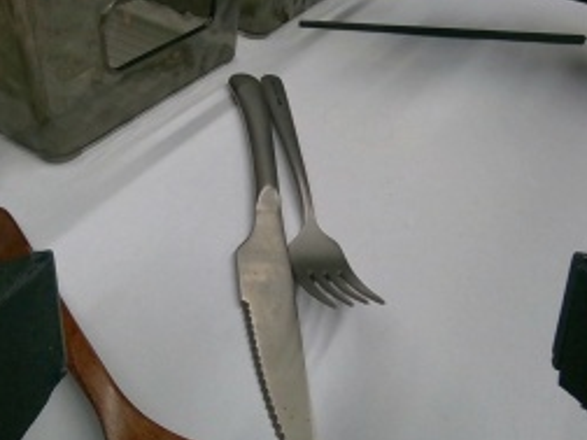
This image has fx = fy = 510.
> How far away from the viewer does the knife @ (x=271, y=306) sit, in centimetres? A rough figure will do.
18
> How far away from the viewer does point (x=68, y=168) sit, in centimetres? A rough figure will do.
22
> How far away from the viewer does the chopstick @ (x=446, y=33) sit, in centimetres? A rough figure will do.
40
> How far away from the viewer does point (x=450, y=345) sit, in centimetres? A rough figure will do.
19
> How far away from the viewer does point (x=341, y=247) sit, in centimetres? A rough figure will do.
22
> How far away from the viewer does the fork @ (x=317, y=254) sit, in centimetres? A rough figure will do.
21
